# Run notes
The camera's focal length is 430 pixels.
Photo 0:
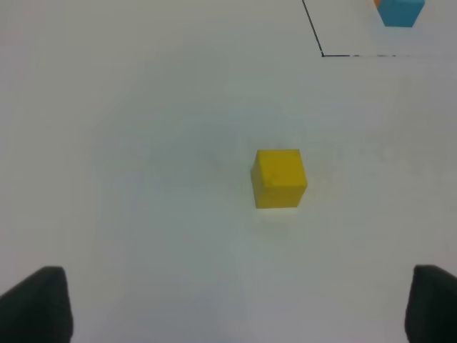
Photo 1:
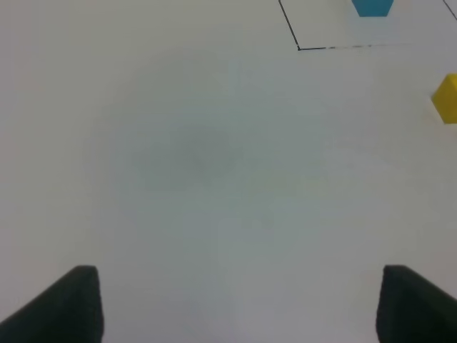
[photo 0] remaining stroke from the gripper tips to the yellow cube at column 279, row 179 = 24 cm
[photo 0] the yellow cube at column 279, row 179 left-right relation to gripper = Right
